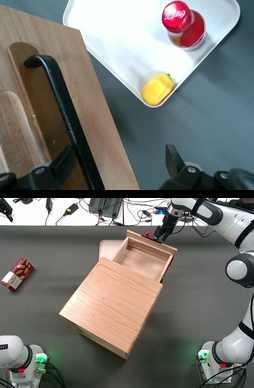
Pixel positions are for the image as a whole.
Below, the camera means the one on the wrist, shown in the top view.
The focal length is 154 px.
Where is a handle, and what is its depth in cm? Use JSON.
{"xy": [59, 102], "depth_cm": 13.3}
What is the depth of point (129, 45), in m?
0.377
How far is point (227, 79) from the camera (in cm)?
30.1
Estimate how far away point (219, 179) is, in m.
0.086
